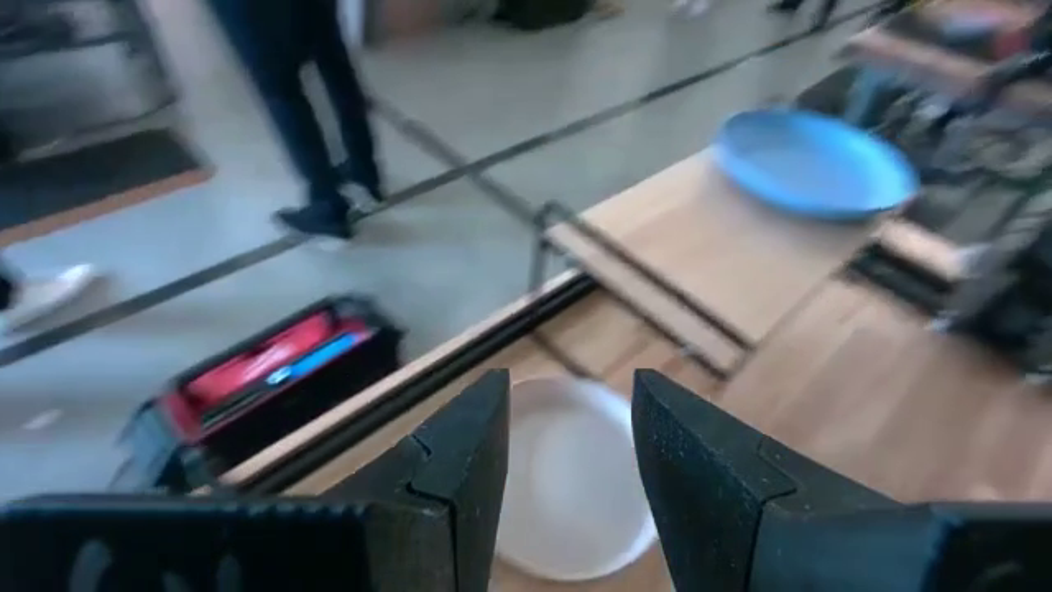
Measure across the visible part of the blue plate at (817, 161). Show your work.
Real size ~ 21.3 cm
Edges: (715, 139), (915, 192)
Apparent size = sqrt((915 - 715)**2 + (192 - 139)**2) = 207 px
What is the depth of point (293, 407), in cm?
106.7
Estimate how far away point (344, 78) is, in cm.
172.4
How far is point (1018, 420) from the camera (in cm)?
56.1
